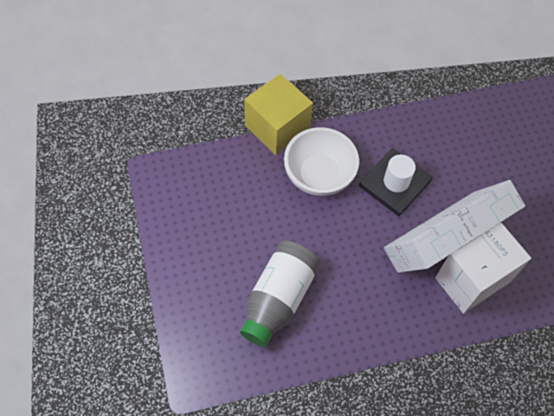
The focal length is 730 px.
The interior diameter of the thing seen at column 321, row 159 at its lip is 8 cm.
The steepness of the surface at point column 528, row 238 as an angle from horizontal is 0 degrees.
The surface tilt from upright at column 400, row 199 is 90 degrees.
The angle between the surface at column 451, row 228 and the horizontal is 21 degrees.
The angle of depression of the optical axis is 64 degrees.
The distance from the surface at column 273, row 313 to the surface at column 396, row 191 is 21 cm.
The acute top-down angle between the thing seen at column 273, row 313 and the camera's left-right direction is 62 degrees.
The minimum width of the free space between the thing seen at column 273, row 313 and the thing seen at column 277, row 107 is 12 cm.
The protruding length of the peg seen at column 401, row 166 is 3 cm.
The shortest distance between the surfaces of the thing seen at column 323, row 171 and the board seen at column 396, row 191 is 1 cm.
